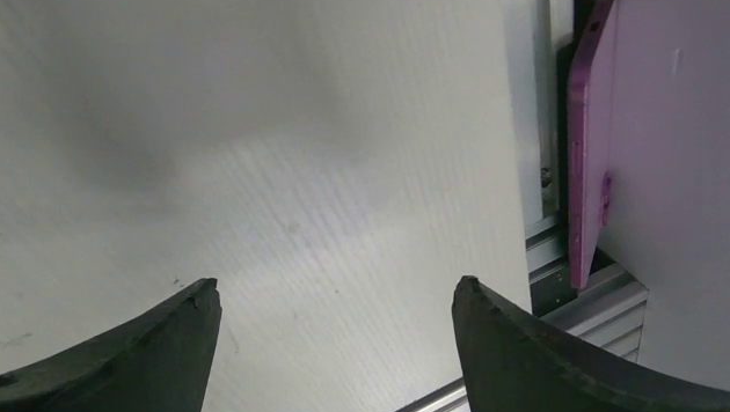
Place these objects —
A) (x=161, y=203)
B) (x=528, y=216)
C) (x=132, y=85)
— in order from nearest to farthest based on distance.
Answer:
(x=132, y=85) < (x=161, y=203) < (x=528, y=216)

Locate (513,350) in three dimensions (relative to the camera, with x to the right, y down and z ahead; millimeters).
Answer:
(29, 29, 99)

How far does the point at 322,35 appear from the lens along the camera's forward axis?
15.4 centimetres

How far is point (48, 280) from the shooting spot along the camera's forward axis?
0.162 m

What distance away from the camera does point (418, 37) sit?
0.546 feet

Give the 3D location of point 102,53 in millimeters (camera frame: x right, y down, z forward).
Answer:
(-71, -41, 133)

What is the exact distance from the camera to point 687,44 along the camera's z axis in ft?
0.712

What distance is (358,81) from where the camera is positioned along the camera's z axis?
167 mm

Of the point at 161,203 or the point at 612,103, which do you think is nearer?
the point at 161,203

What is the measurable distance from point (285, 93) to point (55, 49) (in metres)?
0.064

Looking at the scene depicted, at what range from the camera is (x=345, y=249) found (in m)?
0.206

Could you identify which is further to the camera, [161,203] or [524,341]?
[161,203]

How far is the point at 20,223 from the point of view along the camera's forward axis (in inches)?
5.84

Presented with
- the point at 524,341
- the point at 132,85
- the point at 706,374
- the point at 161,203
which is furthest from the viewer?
the point at 706,374

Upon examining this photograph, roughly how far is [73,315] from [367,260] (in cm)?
11.5

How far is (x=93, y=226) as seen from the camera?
0.158 m

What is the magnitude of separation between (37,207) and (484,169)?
163 millimetres

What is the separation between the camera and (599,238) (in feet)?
1.130

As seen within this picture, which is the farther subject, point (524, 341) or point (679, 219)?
point (679, 219)

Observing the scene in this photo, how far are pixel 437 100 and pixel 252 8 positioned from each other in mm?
73

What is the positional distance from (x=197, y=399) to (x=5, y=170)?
8.7cm

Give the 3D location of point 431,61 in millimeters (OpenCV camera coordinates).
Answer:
(22, -49, 173)

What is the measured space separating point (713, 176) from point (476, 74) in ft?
0.445
